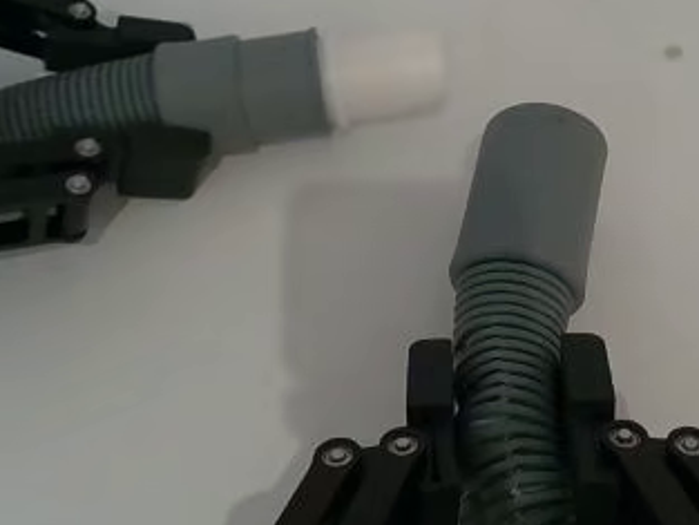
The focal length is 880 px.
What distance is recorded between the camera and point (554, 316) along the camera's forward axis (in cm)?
15.9

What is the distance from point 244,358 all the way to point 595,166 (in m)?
0.08

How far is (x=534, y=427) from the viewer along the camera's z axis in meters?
0.15

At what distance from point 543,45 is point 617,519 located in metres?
0.11

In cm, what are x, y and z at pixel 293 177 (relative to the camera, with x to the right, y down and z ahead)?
(-1.1, -1.8, 18.7)

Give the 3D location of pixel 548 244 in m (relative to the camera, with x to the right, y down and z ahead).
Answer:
(0.038, -0.003, 0.163)

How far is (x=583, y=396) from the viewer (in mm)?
147

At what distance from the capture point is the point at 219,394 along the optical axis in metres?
0.17

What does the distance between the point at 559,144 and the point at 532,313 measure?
1.41 inches

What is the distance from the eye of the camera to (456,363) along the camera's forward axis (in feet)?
0.53

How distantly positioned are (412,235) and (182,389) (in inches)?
2.09

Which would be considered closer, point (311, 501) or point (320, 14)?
point (311, 501)

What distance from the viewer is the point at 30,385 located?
174mm

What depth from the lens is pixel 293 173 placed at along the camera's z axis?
18.8cm

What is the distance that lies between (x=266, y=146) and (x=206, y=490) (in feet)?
0.24

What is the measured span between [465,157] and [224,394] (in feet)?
0.22

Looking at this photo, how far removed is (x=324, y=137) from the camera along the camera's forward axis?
0.19 m

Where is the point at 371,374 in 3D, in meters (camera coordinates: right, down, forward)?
(0.004, 0.021, 0.165)

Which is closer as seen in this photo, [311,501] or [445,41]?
[311,501]

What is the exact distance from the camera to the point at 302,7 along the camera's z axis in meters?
0.21
